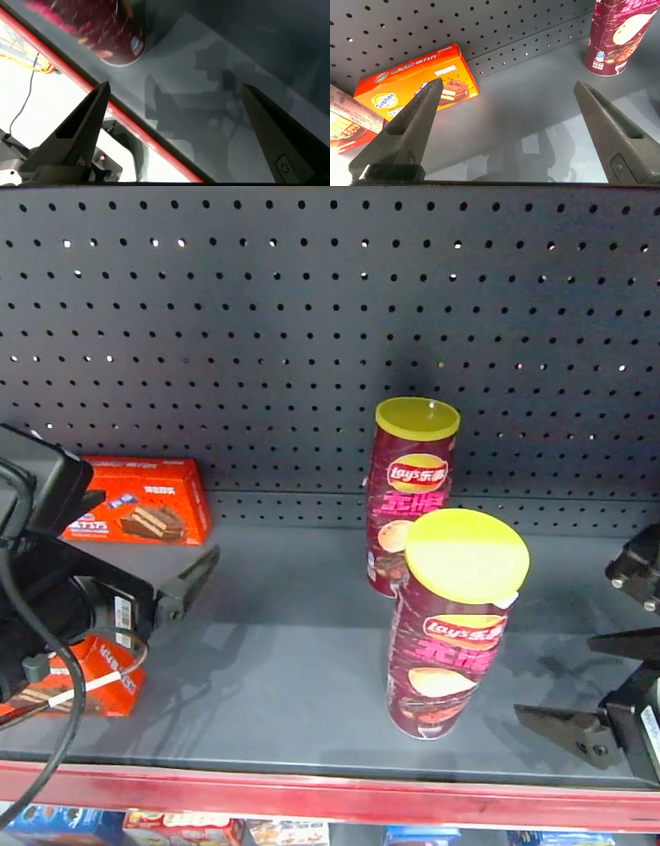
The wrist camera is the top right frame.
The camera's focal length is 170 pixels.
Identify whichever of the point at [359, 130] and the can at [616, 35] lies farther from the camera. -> point at [359, 130]
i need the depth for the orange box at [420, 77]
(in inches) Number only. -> 10.1
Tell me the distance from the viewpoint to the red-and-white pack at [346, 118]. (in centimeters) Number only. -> 25.6
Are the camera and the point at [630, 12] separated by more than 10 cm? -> yes
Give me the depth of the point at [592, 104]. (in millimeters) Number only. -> 104
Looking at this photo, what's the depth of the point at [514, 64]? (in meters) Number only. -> 0.352
